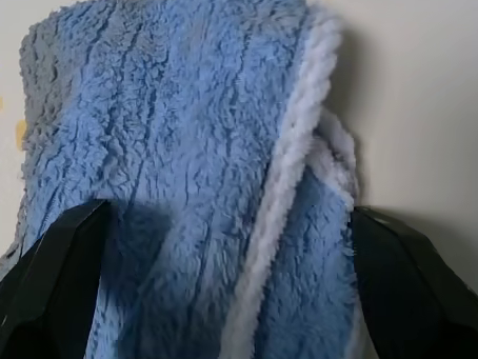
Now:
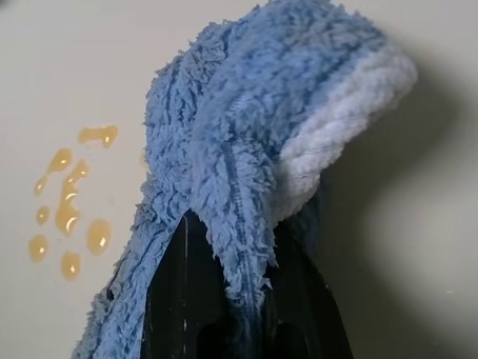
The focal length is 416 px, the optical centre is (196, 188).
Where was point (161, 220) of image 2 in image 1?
moved
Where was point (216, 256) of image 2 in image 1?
moved
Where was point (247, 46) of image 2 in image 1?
moved
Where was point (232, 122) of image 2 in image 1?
moved
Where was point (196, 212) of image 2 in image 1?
moved
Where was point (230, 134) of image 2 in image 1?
moved
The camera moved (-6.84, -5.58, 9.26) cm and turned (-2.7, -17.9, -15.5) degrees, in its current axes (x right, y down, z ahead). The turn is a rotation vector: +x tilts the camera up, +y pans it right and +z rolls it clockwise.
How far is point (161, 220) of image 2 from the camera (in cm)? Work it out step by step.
Same point in image 1: it moved, so can't triangulate
Estimated depth ≈ 11.6 cm
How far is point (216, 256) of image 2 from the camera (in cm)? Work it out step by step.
Same point in image 1: it moved, so can't triangulate
Estimated depth ≈ 9.0 cm
